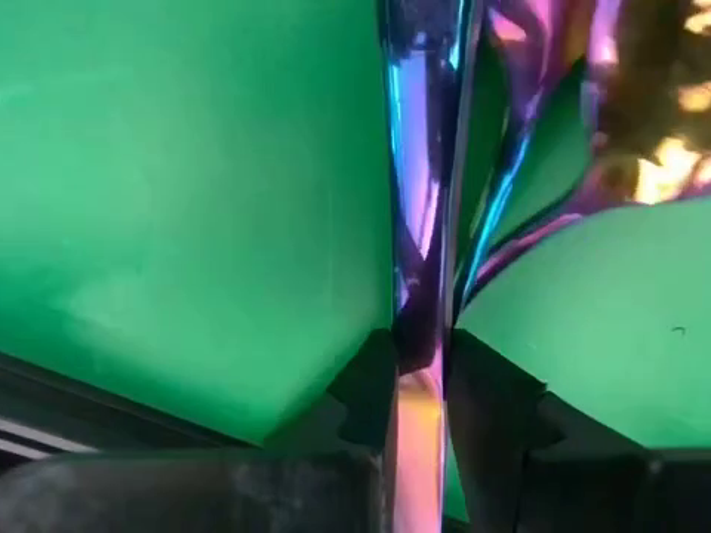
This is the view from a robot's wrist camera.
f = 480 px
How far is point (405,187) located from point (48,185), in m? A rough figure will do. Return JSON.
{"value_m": 0.08}
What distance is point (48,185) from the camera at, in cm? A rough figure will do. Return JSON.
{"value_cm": 11}
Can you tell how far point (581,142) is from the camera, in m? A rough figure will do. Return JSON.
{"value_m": 0.09}
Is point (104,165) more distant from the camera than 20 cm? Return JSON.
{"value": false}
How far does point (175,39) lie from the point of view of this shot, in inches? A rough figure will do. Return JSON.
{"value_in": 3}
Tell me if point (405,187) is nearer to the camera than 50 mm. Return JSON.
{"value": false}
